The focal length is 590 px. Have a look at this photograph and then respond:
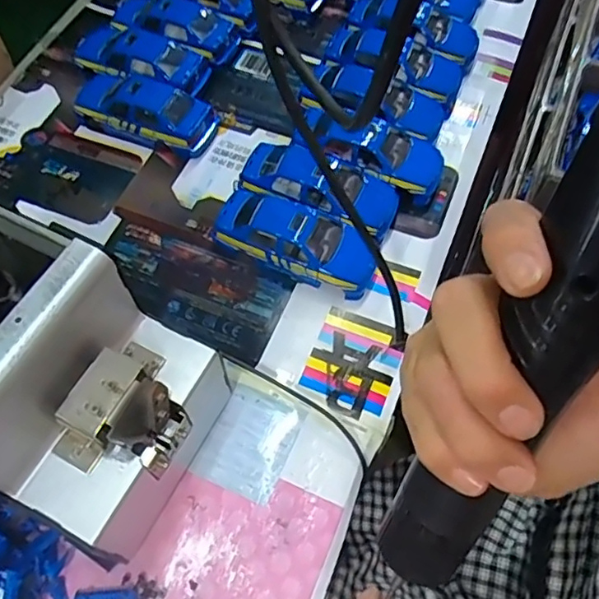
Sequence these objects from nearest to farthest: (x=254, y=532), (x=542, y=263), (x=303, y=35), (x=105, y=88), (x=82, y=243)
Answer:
(x=542, y=263)
(x=82, y=243)
(x=254, y=532)
(x=105, y=88)
(x=303, y=35)

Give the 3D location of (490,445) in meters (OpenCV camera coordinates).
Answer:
(0.060, 0.045, 0.184)

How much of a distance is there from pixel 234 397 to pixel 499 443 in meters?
0.260

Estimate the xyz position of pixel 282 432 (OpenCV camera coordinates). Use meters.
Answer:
(-0.012, 0.091, 0.405)

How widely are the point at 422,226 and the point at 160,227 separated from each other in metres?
0.216

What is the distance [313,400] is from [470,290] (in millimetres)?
245

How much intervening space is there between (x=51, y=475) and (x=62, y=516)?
2.3cm

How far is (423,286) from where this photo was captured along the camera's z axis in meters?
0.461

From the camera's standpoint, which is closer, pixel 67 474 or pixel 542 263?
pixel 542 263

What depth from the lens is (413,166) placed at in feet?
1.621

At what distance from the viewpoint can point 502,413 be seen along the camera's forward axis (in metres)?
0.178

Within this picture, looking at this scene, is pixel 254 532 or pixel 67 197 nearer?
pixel 254 532

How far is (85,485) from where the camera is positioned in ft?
1.022

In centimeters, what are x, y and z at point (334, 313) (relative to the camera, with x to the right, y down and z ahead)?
(2.7, 1.0, 44.9)

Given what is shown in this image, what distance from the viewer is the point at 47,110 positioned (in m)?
0.552

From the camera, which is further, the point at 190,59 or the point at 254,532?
the point at 190,59

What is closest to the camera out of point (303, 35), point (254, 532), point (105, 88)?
point (254, 532)

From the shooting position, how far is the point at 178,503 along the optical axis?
0.384 metres

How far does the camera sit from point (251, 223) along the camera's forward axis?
17.63 inches

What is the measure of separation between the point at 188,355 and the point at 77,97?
327 millimetres

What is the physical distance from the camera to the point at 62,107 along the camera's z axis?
21.95 inches

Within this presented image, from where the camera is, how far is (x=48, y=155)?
0.523 metres

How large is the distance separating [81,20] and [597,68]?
20.27 inches
